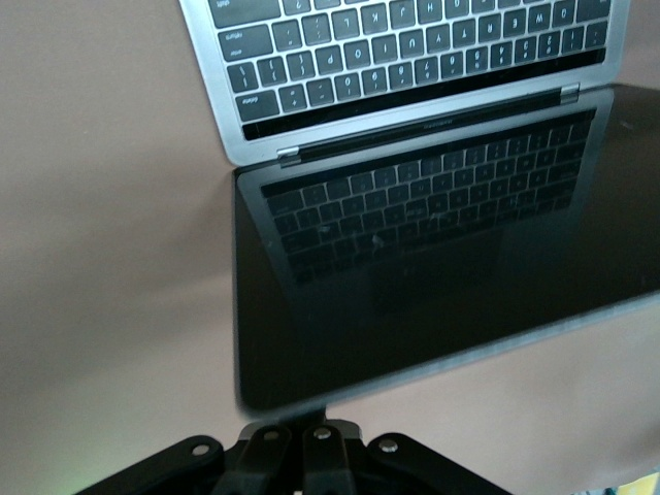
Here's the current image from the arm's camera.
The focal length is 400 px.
Checking: how far is the spot at 149,142 from my camera right now?

26.3 cm or so.

Depth ordering question: the spot at 129,48 in front of the screen at 433,268 relative to the camera?

No.

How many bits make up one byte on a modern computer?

Eight bits

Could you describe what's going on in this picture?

An open silver device with dark keys lies on a plain, pinkish-beige surface, seen upside down from above. Its glossy black panel mirrors the rows of keys. Black mechanical parts with round fasteners reach in from the bottom edge.

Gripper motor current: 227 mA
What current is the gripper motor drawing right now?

227 mA

Which of these is closer to the viewer: the spot at 46,450 or the spot at 537,41?

Should be the spot at 537,41.

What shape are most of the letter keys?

Square with rounded corners

Which is farther from the spot the photo was taken from, the spot at 645,183 or the spot at 489,30?

I'd go with the spot at 489,30.

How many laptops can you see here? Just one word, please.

One

